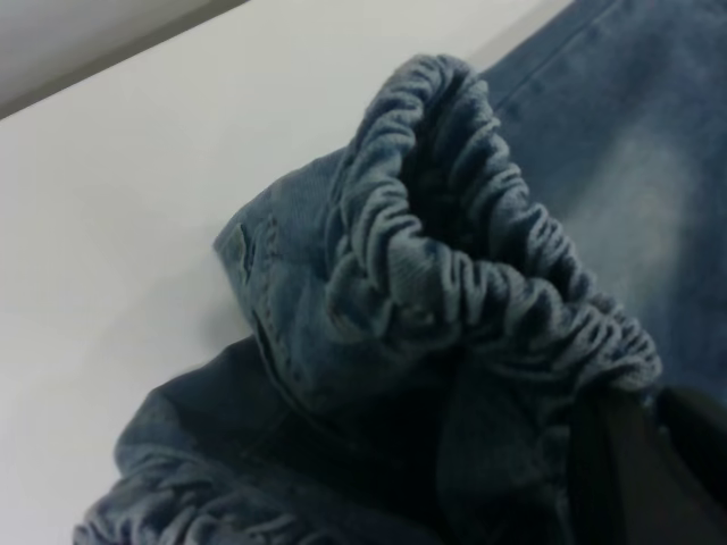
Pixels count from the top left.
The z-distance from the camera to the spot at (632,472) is 3.8 inches.
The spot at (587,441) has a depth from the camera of 4.3 inches.
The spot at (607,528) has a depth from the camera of 3.3 inches.
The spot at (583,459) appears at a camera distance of 4.2 inches.
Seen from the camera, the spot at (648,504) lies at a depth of 3.5 inches.
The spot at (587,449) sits 4.2 inches from the camera.
